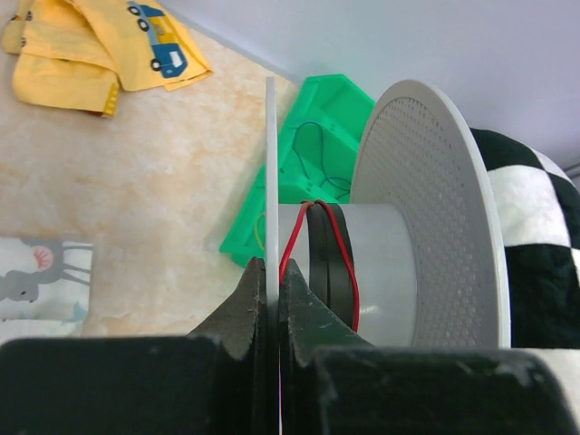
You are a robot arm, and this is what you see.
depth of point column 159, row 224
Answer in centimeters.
46.4cm
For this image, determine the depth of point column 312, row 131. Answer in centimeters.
58.4cm
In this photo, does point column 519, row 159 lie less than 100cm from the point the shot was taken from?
yes
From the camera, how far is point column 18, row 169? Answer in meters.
0.399m
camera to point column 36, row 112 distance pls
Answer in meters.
0.429m
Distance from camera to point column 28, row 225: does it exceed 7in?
yes
